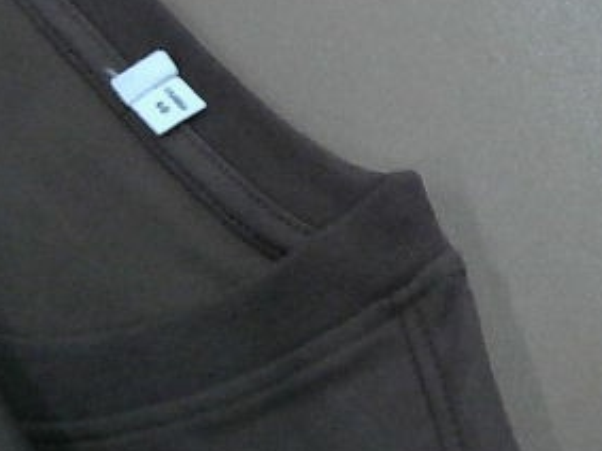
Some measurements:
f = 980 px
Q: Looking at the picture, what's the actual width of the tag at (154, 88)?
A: ~1.2 cm
